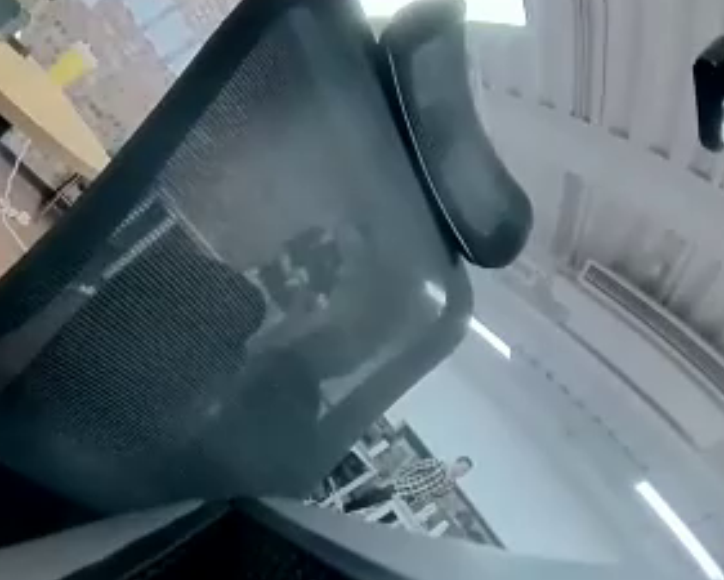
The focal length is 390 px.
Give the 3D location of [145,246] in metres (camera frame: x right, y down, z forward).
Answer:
(-0.147, -0.032, 0.240)

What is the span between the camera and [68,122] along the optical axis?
1.828 feet

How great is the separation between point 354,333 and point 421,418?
4079mm

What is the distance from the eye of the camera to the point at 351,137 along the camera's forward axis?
0.361 m

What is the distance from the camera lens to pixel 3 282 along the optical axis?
174 mm

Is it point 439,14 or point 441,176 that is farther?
point 441,176

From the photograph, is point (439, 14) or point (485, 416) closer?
point (439, 14)

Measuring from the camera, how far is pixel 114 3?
68.74 inches

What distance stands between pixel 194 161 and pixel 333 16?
0.609 ft

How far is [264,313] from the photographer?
0.334 m

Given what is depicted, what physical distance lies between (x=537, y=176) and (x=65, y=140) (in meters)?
2.893

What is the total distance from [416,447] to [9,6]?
4.338m

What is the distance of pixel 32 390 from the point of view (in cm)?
21.0

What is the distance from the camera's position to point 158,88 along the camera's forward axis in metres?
2.195

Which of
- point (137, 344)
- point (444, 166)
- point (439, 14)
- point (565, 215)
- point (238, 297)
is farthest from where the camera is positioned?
point (565, 215)

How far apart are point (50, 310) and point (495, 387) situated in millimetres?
4389

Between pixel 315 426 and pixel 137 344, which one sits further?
pixel 315 426

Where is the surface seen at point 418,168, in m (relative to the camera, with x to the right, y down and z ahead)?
(0.066, -0.133, 0.443)

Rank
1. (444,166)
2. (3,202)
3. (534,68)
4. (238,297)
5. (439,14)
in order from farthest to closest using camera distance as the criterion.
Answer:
(534,68)
(3,202)
(444,166)
(439,14)
(238,297)

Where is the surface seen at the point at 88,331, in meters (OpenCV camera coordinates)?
(-0.188, 0.030, 0.225)

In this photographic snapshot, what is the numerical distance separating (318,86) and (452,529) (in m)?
3.596

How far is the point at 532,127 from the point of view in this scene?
2.467 m

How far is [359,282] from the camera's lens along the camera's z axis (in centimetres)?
41.5
